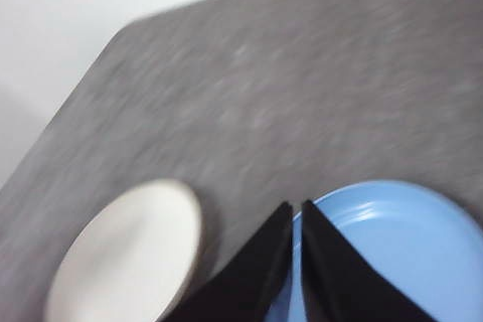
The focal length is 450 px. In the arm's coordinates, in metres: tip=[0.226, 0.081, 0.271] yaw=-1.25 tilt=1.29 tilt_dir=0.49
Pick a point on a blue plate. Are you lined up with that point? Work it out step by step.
Blue plate: at (418, 261)
Spot straight below the gripper: below the image
Gap right in the image ~ -0.027 m
Gap up in the image ~ 0.122 m
Image right, in the arm's axes = (cos(yaw), sin(yaw)) = (cos(-1.25), sin(-1.25)) = (0.315, -0.949)
Image up, in the arm's axes = (-sin(yaw), cos(yaw)) = (0.949, 0.315)
Move = gap right * image right + gap up * image up = -0.027 * (0.315, -0.949) + 0.122 * (0.949, 0.315) = (0.107, 0.064) m
Goal = tip + move = (0.226, 0.081) + (0.107, 0.064) = (0.333, 0.145) m
Distance to move = sqrt(0.107**2 + 0.064**2) = 0.125 m
Lined up (within 0.02 m)? 0.125 >= 0.02, so no
